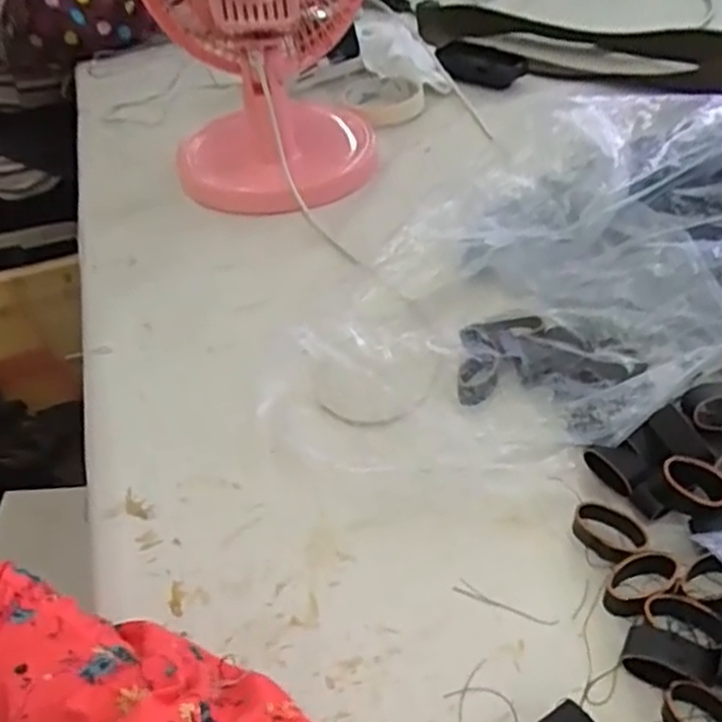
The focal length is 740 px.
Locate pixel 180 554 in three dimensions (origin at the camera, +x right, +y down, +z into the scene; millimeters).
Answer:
(-101, 111, 417)

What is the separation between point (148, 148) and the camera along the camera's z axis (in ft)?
2.588

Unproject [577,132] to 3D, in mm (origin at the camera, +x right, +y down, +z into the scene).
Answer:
(159, -163, 551)

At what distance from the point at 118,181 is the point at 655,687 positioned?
64.9cm

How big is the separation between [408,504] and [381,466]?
0.028 meters

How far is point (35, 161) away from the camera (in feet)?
3.901

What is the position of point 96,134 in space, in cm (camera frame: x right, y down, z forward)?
(-27.1, -23.0, 83.1)

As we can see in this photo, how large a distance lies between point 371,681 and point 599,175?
39.2 centimetres

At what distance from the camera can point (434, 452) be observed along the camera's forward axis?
0.431 meters

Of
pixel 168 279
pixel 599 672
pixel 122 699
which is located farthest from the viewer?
pixel 168 279

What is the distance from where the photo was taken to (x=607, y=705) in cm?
32.4

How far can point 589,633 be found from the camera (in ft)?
1.152

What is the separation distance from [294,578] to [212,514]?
2.78 inches

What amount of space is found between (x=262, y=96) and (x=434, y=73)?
25.0 centimetres

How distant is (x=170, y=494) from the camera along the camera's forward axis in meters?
0.446

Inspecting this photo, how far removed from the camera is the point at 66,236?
135.9cm

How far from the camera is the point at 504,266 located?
53.7 cm

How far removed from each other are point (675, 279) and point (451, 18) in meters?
0.658

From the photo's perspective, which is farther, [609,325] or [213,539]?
[609,325]

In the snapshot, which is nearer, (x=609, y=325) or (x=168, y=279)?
(x=609, y=325)

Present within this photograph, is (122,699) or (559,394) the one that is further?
(559,394)

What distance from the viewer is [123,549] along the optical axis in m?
0.417

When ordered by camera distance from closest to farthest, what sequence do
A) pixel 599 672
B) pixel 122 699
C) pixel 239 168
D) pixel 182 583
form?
1. pixel 122 699
2. pixel 599 672
3. pixel 182 583
4. pixel 239 168
